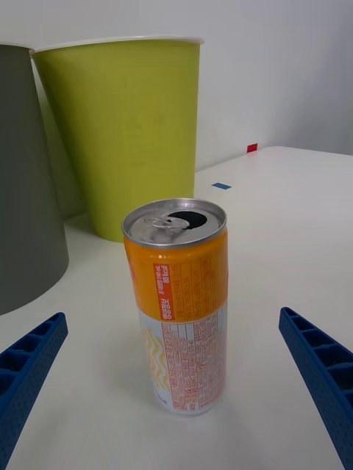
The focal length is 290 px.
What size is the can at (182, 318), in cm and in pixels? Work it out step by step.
True span ≈ 13.4 cm
Edges: (172, 199), (190, 412)
Span in pixels = √((190 − 172)² + (412 − 199)²) = 214 px
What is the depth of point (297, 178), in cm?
55.7
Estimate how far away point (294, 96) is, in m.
0.772
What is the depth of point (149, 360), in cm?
17.4
